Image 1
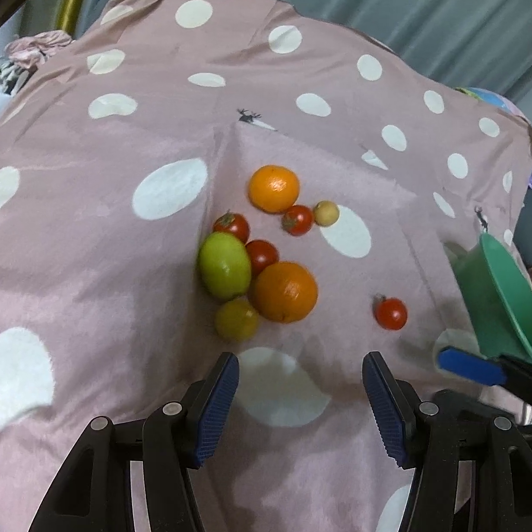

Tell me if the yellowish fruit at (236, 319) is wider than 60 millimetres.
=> No.
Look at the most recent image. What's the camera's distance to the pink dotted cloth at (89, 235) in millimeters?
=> 148 millimetres.
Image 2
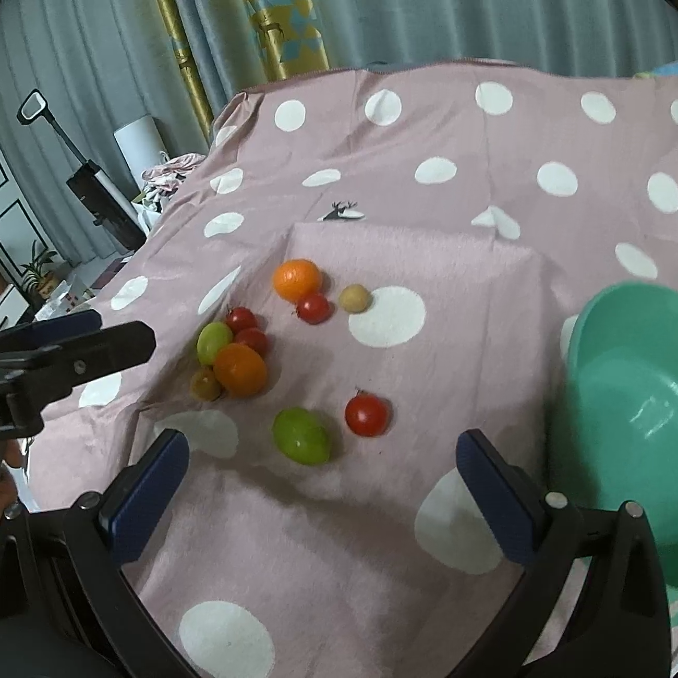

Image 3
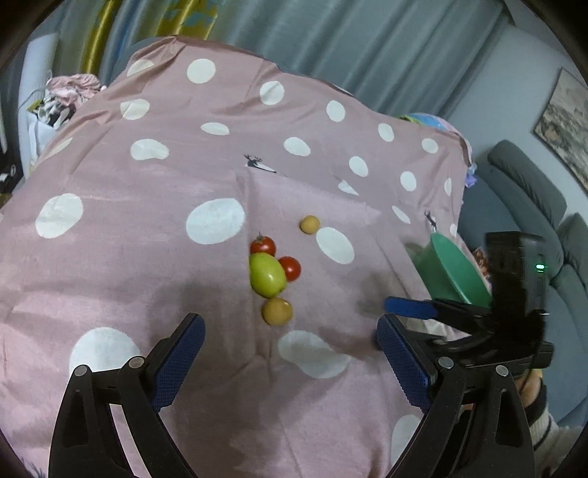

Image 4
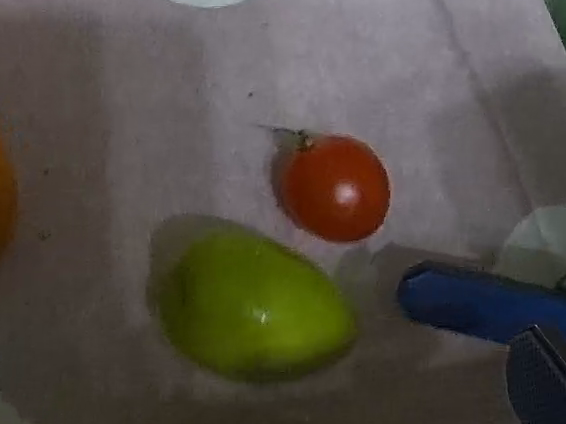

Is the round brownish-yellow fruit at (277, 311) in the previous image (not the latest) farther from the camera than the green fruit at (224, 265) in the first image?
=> Yes.
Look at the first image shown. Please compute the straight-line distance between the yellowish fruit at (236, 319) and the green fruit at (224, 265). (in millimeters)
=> 34 millimetres.
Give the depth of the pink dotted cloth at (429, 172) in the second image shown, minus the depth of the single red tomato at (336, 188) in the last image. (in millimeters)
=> 281 millimetres.
